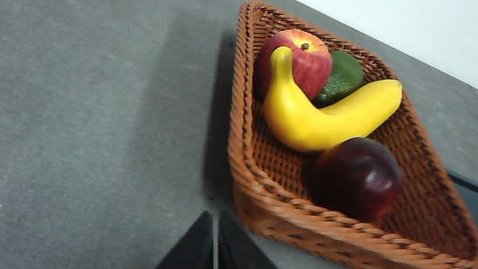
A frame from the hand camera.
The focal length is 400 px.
**Question:** Rotating the picture 90 degrees counterclockwise, which would sit farther left, the plum or the banana?
**Answer:** The banana.

**Question:** To set a sponge in the same half of the image as the banana, should the robot put it in the left or right half?
**Answer:** Right.

**Question:** Which half of the frame is the worse place to drop a tool that must not touch the banana, right or left?
**Answer:** Right.

**Question:** For someone facing the lens head-on, which arm, right or left, would have to reach across their body to touch the plum?
**Answer:** Right.

**Question:** Is the plum inside a full-height crop that spans from the image's right edge to the gripper?
**Answer:** Yes.

